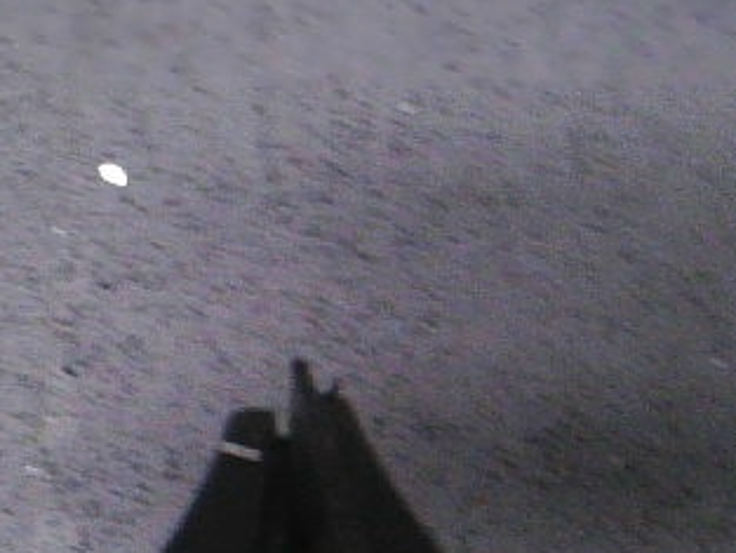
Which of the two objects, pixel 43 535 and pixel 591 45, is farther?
pixel 591 45

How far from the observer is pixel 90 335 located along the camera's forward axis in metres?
0.310

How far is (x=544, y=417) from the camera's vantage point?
314 millimetres

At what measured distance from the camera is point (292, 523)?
0.095 m

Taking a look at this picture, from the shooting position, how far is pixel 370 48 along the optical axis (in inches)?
13.04

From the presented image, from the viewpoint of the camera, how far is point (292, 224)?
0.320 m

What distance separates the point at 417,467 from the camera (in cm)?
30.9

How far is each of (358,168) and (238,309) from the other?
0.052 metres

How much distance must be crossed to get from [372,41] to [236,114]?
0.148 feet

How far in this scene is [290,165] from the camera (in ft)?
1.059

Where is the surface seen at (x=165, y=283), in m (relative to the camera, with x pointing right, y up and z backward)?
(-0.055, -0.002, -0.314)

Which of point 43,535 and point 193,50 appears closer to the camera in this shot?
point 43,535

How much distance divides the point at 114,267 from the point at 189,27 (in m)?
0.074

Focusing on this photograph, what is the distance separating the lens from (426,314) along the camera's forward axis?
317 millimetres

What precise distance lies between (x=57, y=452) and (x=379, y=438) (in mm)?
85

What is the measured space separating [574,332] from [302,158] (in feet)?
0.288

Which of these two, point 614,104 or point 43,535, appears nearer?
point 43,535

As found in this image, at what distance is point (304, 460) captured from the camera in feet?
0.336

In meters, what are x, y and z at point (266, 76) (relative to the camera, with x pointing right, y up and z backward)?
(-0.029, 0.057, -0.328)

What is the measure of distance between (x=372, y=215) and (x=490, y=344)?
0.047m

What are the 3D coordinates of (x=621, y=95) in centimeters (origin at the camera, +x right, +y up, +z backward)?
(7.2, 5.2, -33.3)
